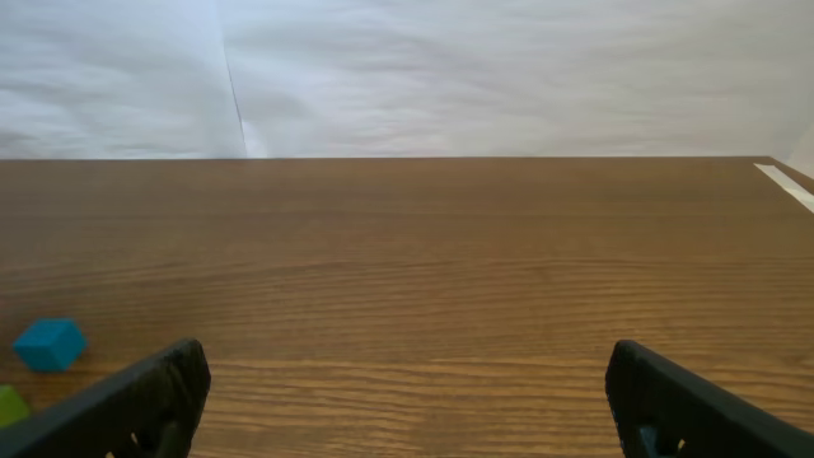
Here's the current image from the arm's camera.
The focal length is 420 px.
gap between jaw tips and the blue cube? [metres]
0.324 m
